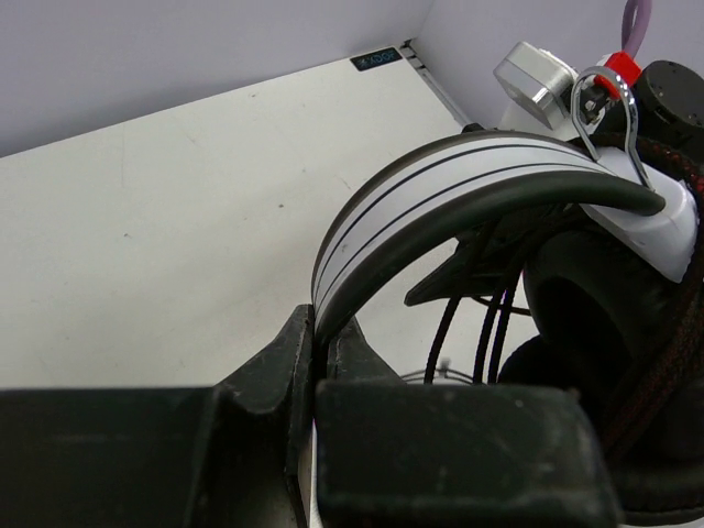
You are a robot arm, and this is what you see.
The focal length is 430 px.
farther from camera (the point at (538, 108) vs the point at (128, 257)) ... the point at (128, 257)
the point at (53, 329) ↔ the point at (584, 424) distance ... 57.0 cm
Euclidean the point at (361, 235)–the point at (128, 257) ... 50.5 cm
